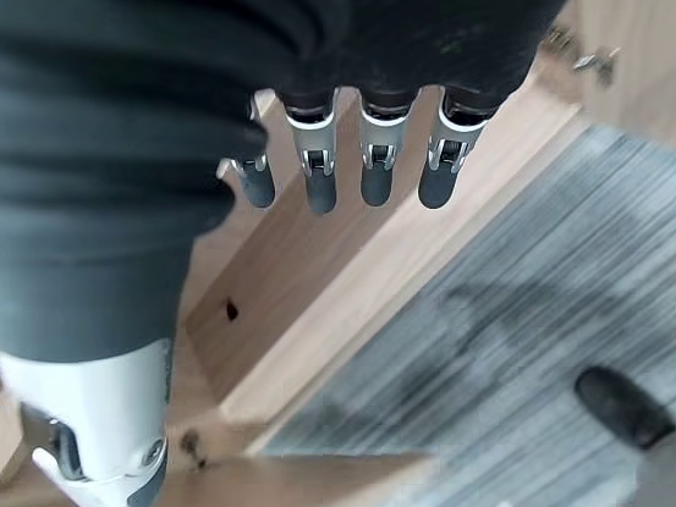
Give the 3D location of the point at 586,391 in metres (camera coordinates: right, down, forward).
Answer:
(0.334, 0.188, 0.540)

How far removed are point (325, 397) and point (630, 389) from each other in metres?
0.464

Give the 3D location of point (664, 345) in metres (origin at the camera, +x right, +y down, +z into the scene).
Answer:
(0.420, 0.120, 0.527)

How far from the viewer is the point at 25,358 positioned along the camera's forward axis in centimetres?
5.8

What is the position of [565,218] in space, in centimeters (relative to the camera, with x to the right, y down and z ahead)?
(33.9, -5.1, 62.2)

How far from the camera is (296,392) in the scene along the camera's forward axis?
692 mm

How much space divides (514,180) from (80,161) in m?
0.639

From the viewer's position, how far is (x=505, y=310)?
62.8 centimetres

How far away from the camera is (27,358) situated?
0.058 m

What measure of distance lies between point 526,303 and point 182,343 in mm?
665

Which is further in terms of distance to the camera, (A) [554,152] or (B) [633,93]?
(A) [554,152]

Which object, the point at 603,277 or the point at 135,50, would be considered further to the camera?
the point at 603,277

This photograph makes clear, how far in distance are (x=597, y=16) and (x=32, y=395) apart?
0.536 m

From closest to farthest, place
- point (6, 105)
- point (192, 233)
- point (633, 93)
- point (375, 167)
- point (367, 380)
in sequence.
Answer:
point (6, 105) → point (192, 233) → point (375, 167) → point (633, 93) → point (367, 380)

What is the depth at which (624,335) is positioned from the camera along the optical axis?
0.551 meters

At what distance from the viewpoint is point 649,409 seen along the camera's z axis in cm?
49.9

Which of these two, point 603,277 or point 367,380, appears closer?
point 603,277

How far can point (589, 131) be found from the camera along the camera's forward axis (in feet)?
2.079

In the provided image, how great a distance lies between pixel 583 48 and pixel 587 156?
20.9 cm

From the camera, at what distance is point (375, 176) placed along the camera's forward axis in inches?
6.96

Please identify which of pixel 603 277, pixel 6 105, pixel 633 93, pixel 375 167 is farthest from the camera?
pixel 603 277

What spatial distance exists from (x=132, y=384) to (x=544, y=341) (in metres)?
0.635

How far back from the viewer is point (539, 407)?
57.2 cm
